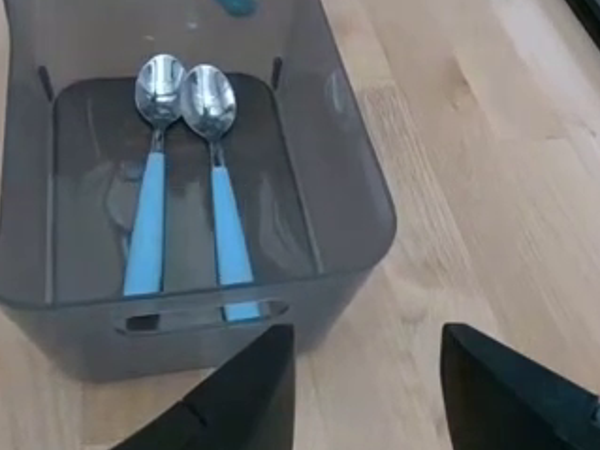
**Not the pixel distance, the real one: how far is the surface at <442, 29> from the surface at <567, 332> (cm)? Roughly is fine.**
22 centimeters.

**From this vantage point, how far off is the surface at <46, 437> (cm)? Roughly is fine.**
23 centimeters.

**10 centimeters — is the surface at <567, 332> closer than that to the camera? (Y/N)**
N.

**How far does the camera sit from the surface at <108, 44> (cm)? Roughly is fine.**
33 centimeters.

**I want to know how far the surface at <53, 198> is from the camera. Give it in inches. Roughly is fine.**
12 inches.

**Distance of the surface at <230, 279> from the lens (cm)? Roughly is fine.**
27 centimeters.

